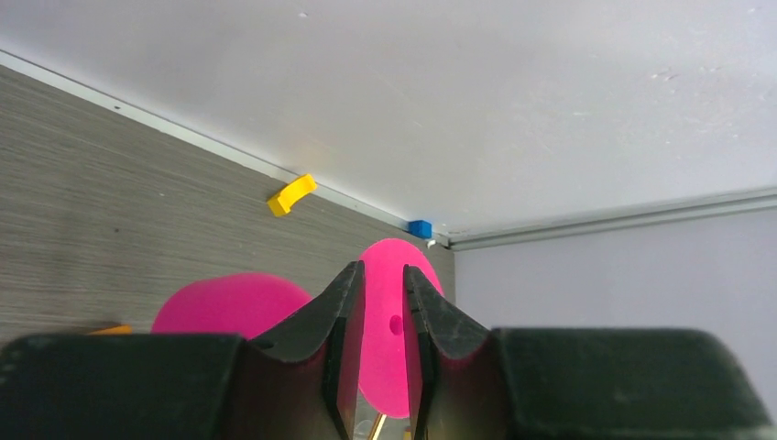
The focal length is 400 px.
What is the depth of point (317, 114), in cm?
45.7
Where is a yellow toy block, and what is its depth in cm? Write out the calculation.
Location: (303, 185)
Endpoints: (272, 211), (313, 179)
Span in pixels = sqrt((313 - 272)^2 + (211 - 179)^2) = 52 px
Actual span: about 7.8 cm
Distance from the camera = focal length * actual span / span in pixels = 400 * 7.8 / 52 = 60.0 cm
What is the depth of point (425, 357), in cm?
6.7
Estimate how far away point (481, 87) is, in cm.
40.9
